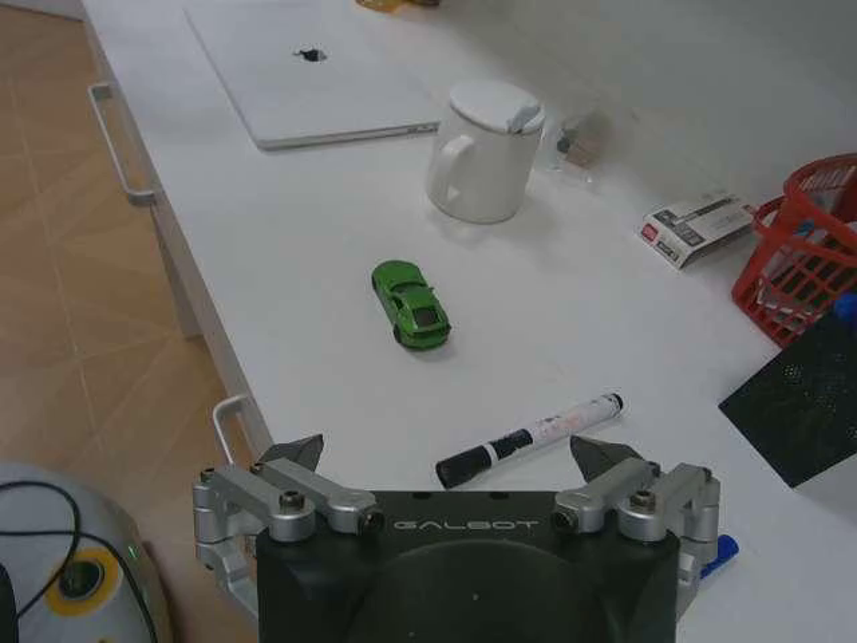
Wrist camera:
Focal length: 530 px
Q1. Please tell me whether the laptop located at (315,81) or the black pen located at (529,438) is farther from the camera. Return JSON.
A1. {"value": "laptop"}

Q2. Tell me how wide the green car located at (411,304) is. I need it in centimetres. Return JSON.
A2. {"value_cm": 3.8}

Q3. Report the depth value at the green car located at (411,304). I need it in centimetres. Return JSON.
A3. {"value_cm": 36.9}

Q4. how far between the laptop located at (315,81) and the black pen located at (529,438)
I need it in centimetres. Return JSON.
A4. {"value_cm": 45.0}

